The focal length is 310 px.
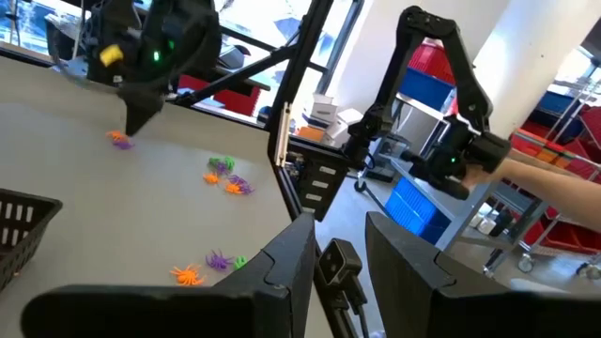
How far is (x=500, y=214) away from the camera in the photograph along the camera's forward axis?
2.19 meters

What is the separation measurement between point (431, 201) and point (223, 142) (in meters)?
2.17

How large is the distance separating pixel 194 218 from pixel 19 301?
18.3 centimetres

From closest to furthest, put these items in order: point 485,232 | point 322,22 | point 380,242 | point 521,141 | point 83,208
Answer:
point 380,242 < point 83,208 < point 322,22 < point 521,141 < point 485,232

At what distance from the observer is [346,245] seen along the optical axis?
1.214 feet

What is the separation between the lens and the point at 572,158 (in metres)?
1.83

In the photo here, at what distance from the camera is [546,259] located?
3.25m

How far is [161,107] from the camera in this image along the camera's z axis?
0.42m

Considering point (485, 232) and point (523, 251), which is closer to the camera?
point (485, 232)

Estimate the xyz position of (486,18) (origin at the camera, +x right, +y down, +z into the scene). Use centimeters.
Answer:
(174.7, -146.4, 286.2)

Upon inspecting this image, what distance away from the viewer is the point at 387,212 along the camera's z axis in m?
2.81

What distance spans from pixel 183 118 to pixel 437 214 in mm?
2185

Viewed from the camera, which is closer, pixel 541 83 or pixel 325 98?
pixel 541 83

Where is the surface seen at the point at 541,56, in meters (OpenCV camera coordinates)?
(1.995, -0.967, 2.520)

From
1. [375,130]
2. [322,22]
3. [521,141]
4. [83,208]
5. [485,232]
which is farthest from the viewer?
[485,232]

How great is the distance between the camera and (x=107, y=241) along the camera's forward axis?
305mm

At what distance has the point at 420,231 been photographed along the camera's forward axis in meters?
2.43

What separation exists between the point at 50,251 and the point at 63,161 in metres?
0.16

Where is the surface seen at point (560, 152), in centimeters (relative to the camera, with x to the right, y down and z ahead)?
(153.4, -11.7, 179.6)

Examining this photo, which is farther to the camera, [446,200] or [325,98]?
[325,98]

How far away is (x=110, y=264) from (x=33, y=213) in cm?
7.6

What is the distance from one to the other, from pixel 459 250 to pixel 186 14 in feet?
8.67

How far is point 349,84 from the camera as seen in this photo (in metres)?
3.27
